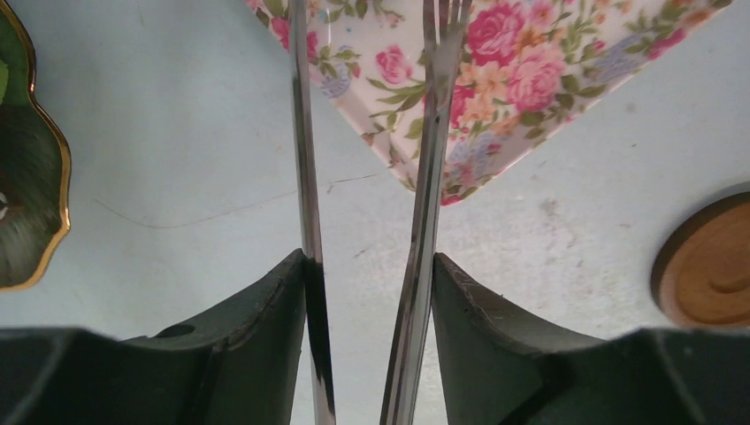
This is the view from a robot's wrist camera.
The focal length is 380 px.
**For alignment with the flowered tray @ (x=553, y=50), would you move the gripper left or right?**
It's right for the flowered tray @ (x=553, y=50).

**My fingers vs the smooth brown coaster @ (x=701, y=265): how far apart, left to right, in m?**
Should be 0.222 meters to the right.

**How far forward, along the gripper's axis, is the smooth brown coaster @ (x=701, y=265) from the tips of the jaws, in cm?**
5.3 centimeters from the fingertips.

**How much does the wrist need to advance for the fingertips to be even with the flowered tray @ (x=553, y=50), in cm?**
About 11.0 centimeters, forward only.

